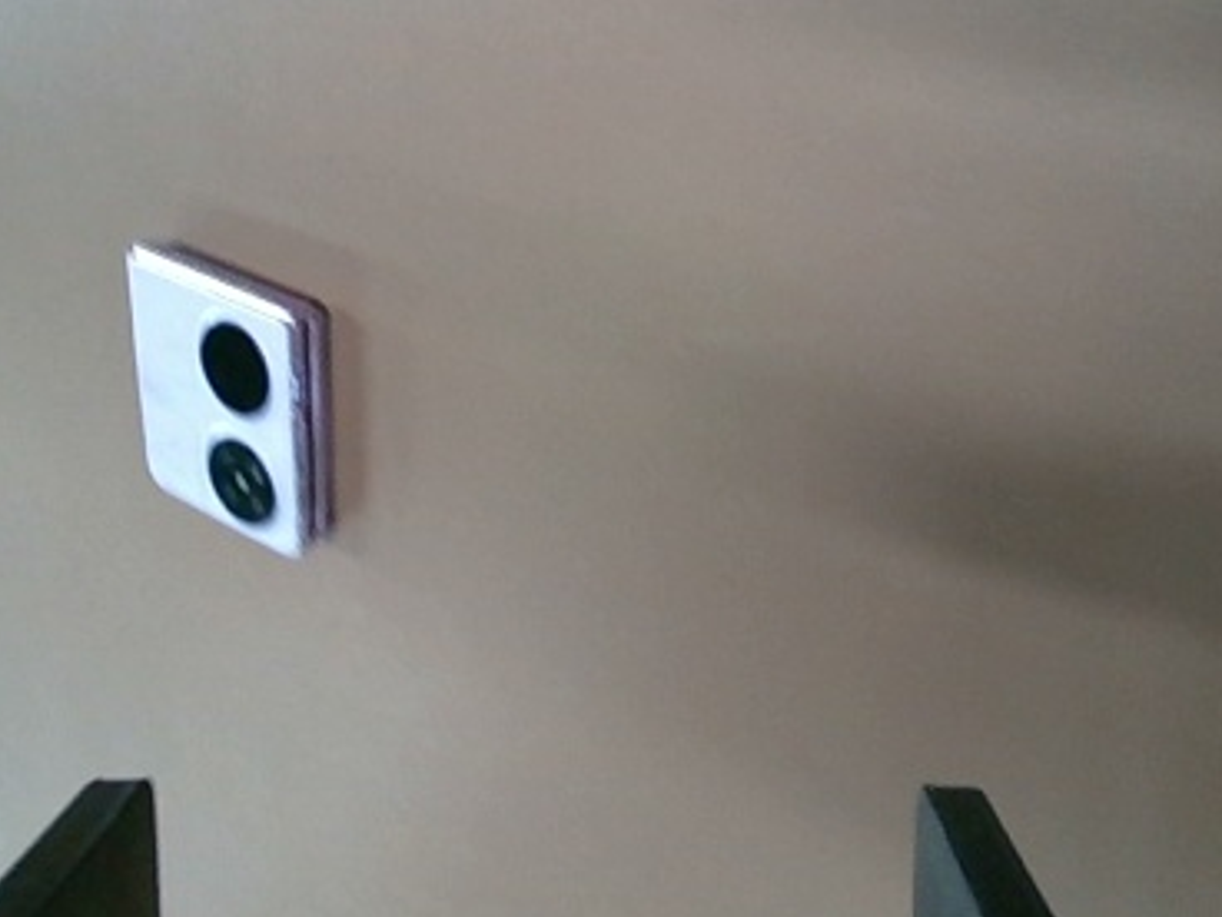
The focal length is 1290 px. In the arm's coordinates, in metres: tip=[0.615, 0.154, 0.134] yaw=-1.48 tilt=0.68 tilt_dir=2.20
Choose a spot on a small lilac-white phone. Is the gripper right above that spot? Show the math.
Small lilac-white phone: at (234, 400)
Spot straight below the gripper: (953, 397)
Gap right in the image ≈ -0.219 m
Gap up in the image ≈ -0.054 m
Image right, in the arm's axes = (cos(yaw), sin(yaw)) = (cos(-1.48), sin(-1.48)) = (0.091, -0.996)
Image up, in the arm's axes = (-sin(yaw), cos(yaw)) = (0.996, 0.091)
Move = gap right * image right + gap up * image up = -0.219 * (0.091, -0.996) + (-0.054) * (0.996, 0.091) = (-0.074, 0.213) m
New position = tip + move = (0.615, 0.154) + (-0.074, 0.213) = (0.541, 0.367) m
Length of the move = sqrt((-0.074)^2 + 0.213^2) = 0.225 m
Lined up (within 0.02 m)? 0.225 >= 0.02, so no
